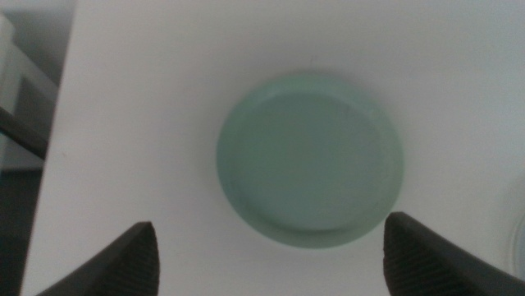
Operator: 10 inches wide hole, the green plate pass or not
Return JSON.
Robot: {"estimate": true}
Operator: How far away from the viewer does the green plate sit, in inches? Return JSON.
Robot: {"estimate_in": 14.9}
